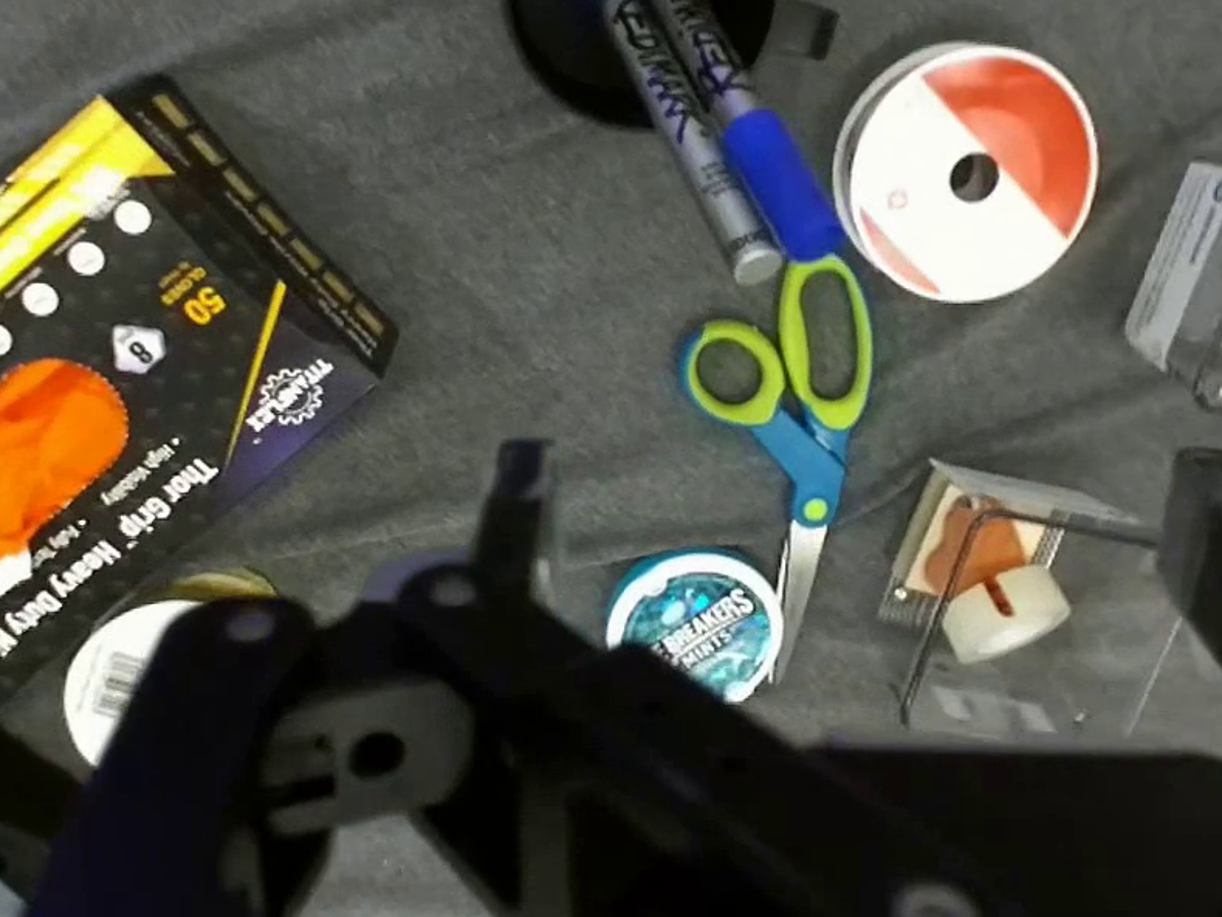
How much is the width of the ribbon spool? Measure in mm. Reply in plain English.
I'd estimate 108 mm.
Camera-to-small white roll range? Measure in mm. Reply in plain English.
I'd estimate 491 mm.
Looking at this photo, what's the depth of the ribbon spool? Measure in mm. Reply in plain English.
Its depth is about 451 mm.
